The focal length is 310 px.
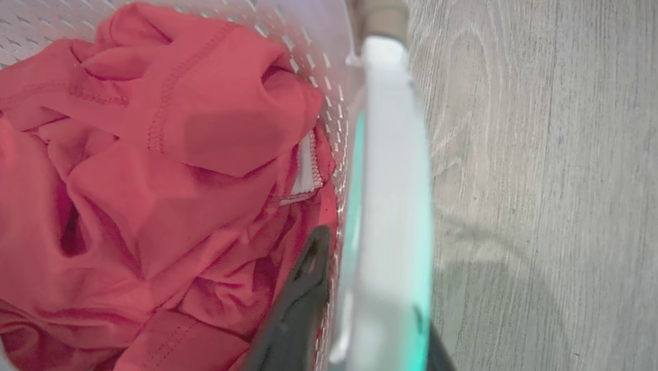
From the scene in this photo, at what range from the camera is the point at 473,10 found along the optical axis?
0.808ft

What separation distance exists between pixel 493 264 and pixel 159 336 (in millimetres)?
221

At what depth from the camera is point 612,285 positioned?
0.216 meters

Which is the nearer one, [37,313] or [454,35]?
[37,313]

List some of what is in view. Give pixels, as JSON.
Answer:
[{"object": "handle", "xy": [393, 178]}]

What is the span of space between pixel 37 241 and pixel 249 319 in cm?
11.2

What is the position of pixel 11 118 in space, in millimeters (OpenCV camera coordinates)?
(-164, -34, 158)

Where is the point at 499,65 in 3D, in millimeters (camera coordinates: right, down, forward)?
(138, -97, 241)

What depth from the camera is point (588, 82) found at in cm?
23.2

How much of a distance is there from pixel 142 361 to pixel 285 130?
13.2 centimetres

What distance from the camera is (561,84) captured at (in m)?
0.234

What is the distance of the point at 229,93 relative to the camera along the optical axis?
0.397ft

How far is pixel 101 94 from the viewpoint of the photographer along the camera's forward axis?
147 millimetres

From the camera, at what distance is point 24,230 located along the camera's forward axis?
15.5 cm

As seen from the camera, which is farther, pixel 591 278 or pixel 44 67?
pixel 591 278

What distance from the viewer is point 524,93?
0.776ft

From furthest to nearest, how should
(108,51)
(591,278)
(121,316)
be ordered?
(591,278)
(121,316)
(108,51)

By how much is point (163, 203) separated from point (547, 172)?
10.23 inches
